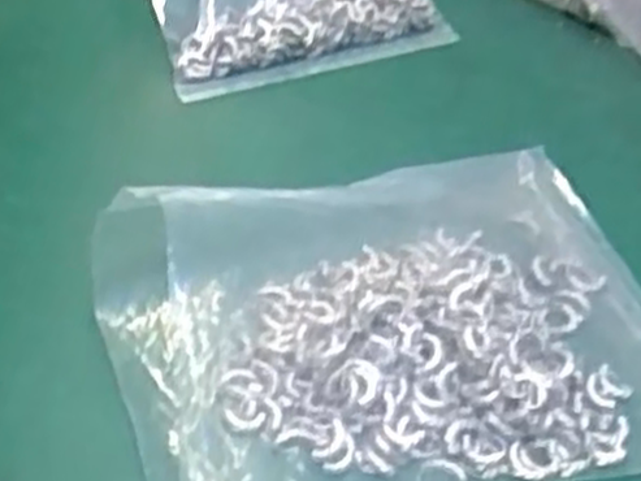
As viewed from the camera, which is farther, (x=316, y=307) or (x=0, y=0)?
(x=0, y=0)

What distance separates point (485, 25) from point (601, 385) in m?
0.223

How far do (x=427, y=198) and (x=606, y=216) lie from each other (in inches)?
3.00

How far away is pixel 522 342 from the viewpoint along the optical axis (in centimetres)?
35.0

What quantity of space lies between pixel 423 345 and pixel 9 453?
136 mm

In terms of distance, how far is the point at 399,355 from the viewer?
1.090 feet

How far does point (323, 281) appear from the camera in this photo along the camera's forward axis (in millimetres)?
368

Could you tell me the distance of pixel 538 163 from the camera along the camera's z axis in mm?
427

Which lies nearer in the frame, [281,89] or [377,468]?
[377,468]

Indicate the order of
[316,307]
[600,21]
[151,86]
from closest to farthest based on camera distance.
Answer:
[316,307]
[151,86]
[600,21]

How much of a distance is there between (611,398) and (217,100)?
0.205 m

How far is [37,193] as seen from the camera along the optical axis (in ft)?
1.258

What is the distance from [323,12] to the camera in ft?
1.551

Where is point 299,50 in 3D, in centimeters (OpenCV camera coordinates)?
(-1.0, -8.8, 46.3)

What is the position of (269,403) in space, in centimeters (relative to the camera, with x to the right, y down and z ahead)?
(-1.7, 5.3, 33.2)

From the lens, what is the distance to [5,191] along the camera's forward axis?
15.03 inches

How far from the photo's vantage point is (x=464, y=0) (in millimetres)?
530

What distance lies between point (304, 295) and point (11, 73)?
0.180 metres

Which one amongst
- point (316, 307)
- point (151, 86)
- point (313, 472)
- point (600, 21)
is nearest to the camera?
point (313, 472)

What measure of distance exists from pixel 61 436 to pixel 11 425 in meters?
0.017

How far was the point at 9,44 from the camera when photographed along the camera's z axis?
0.454 m

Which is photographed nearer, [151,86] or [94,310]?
[94,310]

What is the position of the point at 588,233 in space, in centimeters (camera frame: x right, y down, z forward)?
(10.3, -0.3, 40.5)
